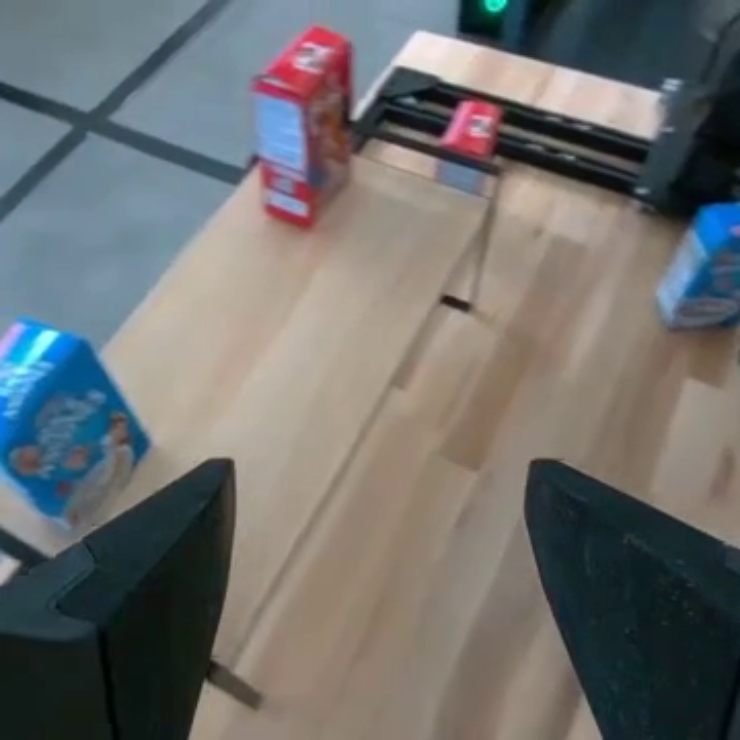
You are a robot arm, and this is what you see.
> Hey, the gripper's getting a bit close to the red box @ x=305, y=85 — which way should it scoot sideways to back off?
right
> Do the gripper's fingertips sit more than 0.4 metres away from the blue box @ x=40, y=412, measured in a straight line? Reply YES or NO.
NO
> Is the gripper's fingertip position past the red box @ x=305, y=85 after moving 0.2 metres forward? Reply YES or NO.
NO
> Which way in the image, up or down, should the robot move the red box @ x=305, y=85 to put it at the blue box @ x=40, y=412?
down
